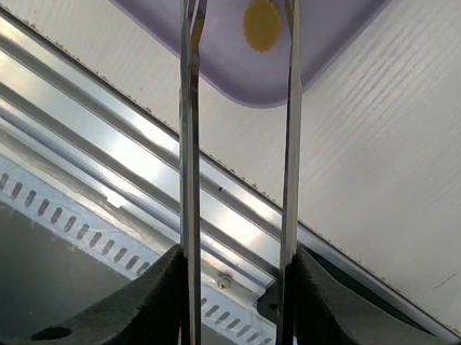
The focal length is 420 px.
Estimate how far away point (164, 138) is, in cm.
27.5
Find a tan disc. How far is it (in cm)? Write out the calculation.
Location: (261, 17)
Edges: (243, 24), (281, 24)
Size in pixels = 281 - 243 = 38 px
Physical size: about 1.9 cm
Distance from the camera = focal length * physical size / size in pixels = 420 * 1.9 / 38 = 21.0 cm
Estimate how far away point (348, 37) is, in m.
0.221
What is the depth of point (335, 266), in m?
0.313
